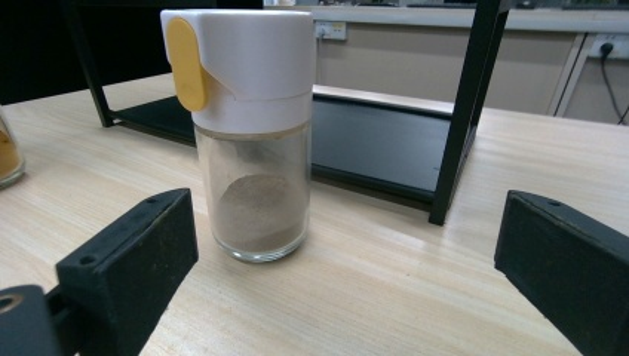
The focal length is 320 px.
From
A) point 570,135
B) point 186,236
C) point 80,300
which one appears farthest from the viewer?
point 570,135

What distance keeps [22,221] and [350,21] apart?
1522mm

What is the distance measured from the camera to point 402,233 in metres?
0.23

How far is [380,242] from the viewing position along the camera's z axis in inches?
8.81

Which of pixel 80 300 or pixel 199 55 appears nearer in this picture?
pixel 80 300

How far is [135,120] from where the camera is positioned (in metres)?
0.38

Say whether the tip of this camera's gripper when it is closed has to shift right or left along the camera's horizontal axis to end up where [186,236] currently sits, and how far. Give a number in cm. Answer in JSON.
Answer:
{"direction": "left", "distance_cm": 4.3}

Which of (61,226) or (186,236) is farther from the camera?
(61,226)

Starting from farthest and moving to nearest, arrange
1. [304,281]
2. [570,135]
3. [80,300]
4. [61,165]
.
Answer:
[570,135]
[61,165]
[304,281]
[80,300]

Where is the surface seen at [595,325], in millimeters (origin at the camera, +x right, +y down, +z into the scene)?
(60, 32, 69)

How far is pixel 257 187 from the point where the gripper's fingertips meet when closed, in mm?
76

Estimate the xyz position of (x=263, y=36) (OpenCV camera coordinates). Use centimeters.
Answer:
(-2.2, -6.1, 13.8)

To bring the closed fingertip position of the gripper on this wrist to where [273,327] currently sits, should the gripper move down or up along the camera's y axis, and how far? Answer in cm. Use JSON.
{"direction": "down", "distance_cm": 6.9}

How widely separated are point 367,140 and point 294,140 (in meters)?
0.19

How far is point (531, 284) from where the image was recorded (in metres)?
0.09

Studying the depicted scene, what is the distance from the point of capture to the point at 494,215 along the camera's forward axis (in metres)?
0.26

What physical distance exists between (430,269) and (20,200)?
0.32 meters

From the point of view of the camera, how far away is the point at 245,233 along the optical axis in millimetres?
192

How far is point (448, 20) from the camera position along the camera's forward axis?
1275 millimetres

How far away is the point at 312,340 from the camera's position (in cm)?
15.8

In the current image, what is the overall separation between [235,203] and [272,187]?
0.93 inches

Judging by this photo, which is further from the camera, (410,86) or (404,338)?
(410,86)

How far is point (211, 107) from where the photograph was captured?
15.8 cm

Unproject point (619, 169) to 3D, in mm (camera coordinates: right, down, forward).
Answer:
(323, -9, 339)

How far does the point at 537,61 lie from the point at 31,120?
1.47 metres

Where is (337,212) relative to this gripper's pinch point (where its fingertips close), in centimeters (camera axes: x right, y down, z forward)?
(1.0, 2.1, 14.2)

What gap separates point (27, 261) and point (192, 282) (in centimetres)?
10.7
